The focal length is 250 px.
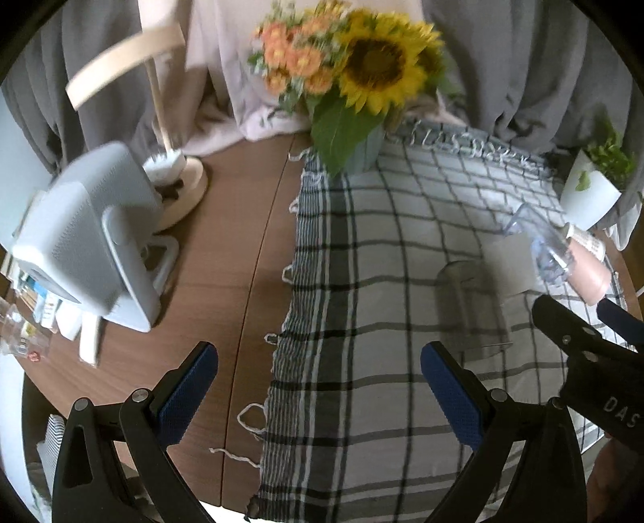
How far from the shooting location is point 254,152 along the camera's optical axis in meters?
0.430

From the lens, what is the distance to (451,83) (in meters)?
0.282

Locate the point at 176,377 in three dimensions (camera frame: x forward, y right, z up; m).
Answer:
(0.074, -0.052, -0.038)

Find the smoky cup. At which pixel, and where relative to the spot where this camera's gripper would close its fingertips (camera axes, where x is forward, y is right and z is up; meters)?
(469, 310), offset (0.112, 0.171, -0.007)

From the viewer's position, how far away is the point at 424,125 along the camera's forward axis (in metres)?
0.399

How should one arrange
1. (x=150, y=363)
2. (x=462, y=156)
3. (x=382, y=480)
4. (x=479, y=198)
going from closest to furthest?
(x=382, y=480) < (x=150, y=363) < (x=479, y=198) < (x=462, y=156)

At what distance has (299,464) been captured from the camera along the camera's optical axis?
17.2cm

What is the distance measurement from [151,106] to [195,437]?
638 millimetres

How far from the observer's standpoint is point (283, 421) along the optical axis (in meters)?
0.196

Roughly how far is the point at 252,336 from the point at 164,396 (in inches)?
7.13

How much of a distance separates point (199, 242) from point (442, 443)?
0.377m

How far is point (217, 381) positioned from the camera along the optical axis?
21.8cm

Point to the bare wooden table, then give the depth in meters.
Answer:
(226,258), 0.297 meters

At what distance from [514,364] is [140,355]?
43.8 cm

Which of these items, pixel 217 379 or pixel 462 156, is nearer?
pixel 217 379

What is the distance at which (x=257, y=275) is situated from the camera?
281mm

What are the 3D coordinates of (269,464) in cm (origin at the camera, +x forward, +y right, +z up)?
(17.3, -4.5, -17.4)

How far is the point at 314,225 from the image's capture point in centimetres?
31.0

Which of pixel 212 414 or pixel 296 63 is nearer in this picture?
pixel 296 63
